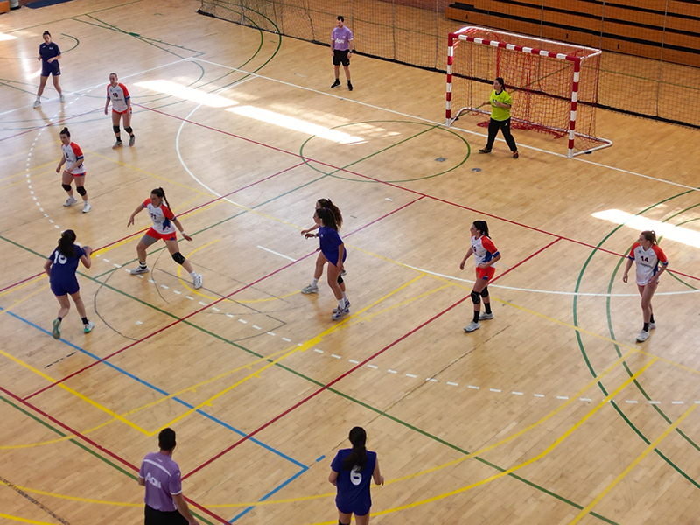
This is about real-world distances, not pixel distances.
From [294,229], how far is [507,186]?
4968 millimetres

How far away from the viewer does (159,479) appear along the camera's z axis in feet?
27.2

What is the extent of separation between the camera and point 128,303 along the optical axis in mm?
14578

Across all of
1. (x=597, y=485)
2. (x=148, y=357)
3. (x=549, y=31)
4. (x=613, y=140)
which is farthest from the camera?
(x=549, y=31)

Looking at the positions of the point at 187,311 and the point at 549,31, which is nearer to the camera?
the point at 187,311

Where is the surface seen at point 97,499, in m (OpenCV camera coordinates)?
(-3.22, 3.02, 10.49)

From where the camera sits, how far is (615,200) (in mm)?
17531

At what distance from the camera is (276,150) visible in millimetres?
20219

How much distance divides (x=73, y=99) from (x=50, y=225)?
786 cm

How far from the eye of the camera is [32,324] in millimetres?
14109

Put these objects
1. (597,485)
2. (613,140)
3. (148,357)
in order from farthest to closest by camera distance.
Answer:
1. (613,140)
2. (148,357)
3. (597,485)

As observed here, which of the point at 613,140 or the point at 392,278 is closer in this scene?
the point at 392,278

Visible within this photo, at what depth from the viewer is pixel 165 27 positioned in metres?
30.0

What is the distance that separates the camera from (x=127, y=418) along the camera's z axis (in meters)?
11.9

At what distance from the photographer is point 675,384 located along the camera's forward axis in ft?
39.9

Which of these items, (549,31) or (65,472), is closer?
(65,472)

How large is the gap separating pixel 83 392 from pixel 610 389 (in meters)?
7.87

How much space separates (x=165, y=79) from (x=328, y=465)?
1736 cm

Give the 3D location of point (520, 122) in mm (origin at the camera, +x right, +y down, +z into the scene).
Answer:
(4499, -3712, 21734)

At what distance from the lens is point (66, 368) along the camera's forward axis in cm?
1299

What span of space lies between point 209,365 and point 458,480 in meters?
4.49

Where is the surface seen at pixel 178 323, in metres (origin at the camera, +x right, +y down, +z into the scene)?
(-2.92, 1.03, 13.98)

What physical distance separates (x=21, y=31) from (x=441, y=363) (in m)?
24.2
